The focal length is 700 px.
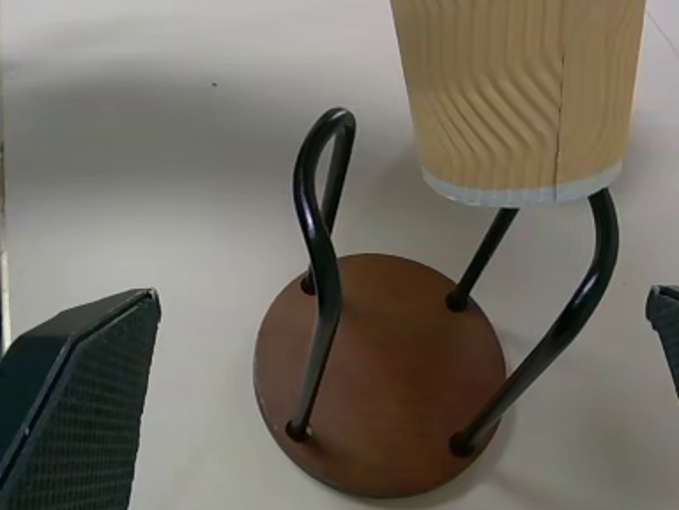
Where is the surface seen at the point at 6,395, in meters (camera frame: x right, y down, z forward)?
(-0.033, 0.014, 0.069)

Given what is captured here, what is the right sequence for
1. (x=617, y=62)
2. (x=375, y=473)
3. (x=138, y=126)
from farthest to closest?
1. (x=138, y=126)
2. (x=375, y=473)
3. (x=617, y=62)

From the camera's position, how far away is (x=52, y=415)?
2.61 inches

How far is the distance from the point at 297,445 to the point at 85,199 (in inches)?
5.98

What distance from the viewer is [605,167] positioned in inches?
7.04

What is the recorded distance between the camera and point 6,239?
0.307 m

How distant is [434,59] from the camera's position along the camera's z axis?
0.563ft

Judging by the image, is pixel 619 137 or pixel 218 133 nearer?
pixel 619 137

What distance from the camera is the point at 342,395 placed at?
282 millimetres

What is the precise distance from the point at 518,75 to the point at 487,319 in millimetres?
164

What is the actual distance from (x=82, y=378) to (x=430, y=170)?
0.142 m

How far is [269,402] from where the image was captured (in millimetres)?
277

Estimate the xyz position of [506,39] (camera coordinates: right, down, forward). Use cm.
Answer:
(3.8, -4.9, 15.8)

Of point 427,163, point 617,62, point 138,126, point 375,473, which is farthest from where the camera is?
point 138,126

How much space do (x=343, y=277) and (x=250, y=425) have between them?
0.249 ft

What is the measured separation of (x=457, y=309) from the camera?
0.308 meters

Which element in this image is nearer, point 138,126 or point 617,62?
point 617,62

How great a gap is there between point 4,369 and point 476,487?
23.6 centimetres

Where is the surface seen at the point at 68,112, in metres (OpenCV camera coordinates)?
(-0.137, -0.072, 0.348)

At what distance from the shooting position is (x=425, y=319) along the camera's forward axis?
30.6 cm

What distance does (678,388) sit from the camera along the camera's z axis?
98 millimetres

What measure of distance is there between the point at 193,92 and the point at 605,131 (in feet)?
0.806

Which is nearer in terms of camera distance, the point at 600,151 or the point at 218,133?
the point at 600,151
